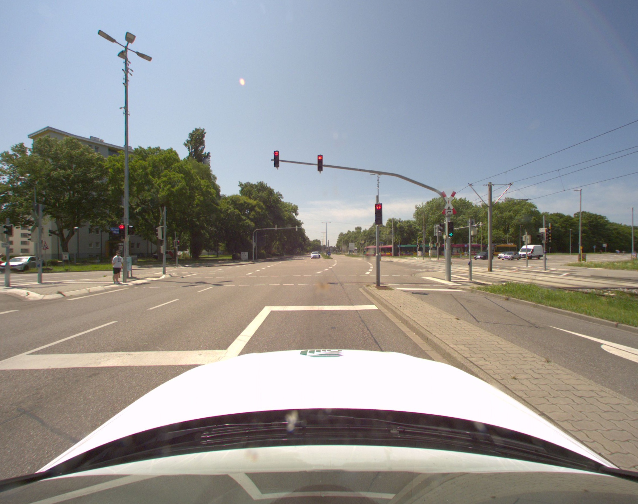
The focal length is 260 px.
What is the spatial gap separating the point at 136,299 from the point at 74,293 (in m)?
3.63

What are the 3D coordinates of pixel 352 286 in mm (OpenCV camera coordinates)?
(1397, 1455, 10948)

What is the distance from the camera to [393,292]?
8532 mm

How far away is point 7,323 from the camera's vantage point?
6064mm

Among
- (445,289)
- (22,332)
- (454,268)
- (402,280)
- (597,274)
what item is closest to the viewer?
(22,332)

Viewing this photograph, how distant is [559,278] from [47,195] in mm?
51748

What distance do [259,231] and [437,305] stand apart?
45241 mm

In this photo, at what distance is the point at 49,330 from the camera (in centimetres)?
527

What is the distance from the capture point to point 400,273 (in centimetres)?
1774

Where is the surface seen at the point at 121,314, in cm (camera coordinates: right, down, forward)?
(-516, 160, 669)

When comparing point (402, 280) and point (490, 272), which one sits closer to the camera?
point (402, 280)

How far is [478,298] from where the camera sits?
8600 mm

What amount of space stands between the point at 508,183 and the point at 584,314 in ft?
61.7

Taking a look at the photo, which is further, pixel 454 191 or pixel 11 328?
pixel 454 191

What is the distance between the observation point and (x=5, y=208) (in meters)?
33.7

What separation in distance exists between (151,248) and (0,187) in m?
27.8

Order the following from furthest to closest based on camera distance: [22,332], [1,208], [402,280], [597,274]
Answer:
[1,208] > [597,274] > [402,280] > [22,332]

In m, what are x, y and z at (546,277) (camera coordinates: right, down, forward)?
(14.28, 1.57, 16.27)

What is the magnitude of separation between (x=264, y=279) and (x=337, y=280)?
13.5 feet

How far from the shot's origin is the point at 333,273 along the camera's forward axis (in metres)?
17.0

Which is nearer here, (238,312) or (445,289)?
(238,312)

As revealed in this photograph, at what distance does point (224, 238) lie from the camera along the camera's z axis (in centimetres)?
4415

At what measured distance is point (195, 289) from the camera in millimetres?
11192
